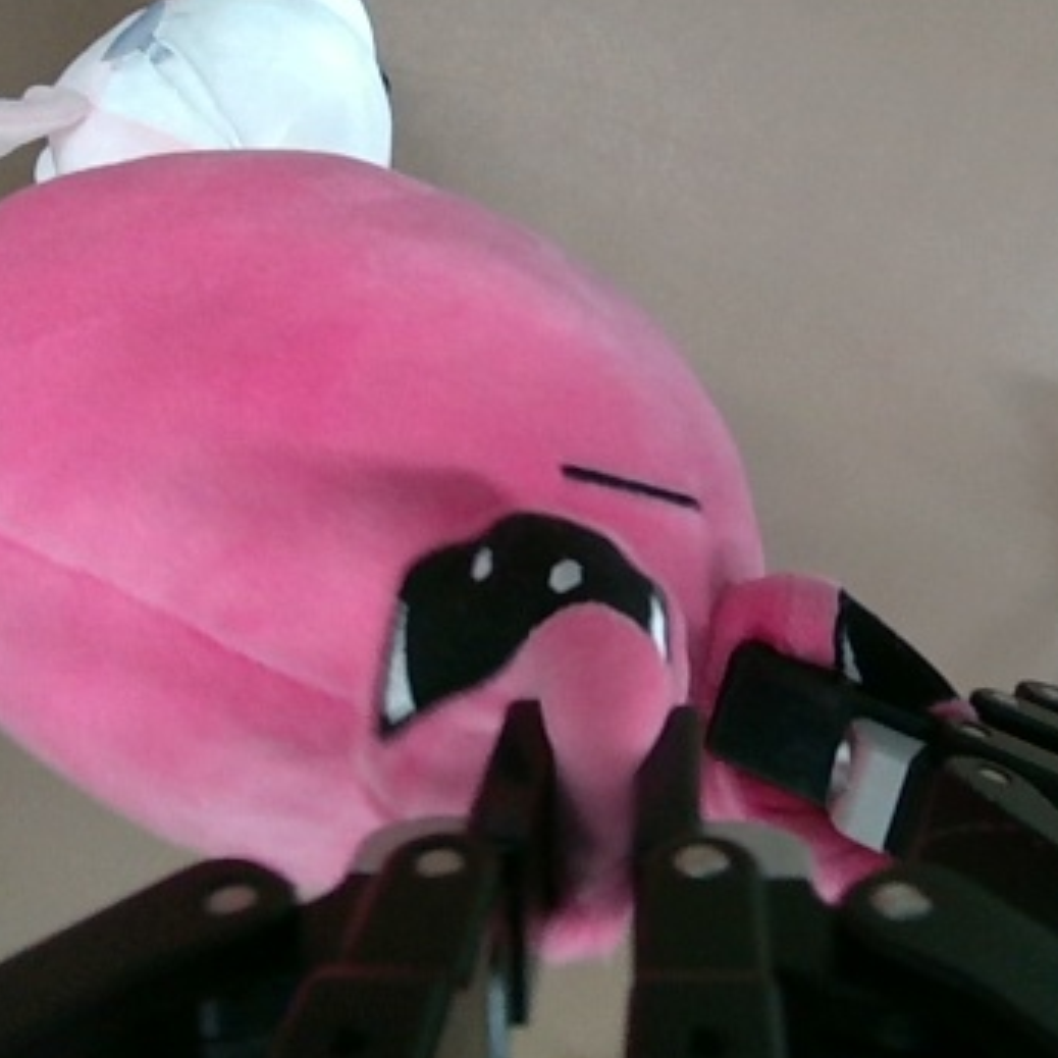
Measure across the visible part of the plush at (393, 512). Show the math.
Real size ≈ 12.4 cm
Opposite edges: (68, 776), (641, 313)
Size in pixels = √((641 − 68)² + (776 − 313)²) = 737 px
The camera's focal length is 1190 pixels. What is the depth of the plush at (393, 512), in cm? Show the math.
Distance = focal length × real size ÷ size in pixels = 1190 × 12.4 ÷ 737 = 20.0 cm
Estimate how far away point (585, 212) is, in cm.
58.6
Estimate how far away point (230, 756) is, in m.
0.181
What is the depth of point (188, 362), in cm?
19.5
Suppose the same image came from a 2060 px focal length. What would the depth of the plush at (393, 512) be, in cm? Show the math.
Distance = focal length × real size ÷ size in pixels = 2060 × 12.4 ÷ 737 = 34.7 cm
